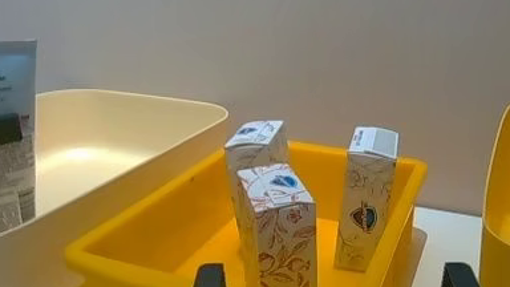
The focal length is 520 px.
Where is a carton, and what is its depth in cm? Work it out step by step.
Position in the image: (372, 154)
Endpoints: (357, 270), (376, 128)
Size in pixels = √((376 − 357)² + (270 − 128)²) = 143 px
Physical size ≈ 11.2 cm
Depth = focal length × physical size ÷ size in pixels = 520 × 11.2 ÷ 143 = 40.7 cm
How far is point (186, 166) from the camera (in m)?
0.47
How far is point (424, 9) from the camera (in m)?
0.47
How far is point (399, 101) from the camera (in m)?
0.51
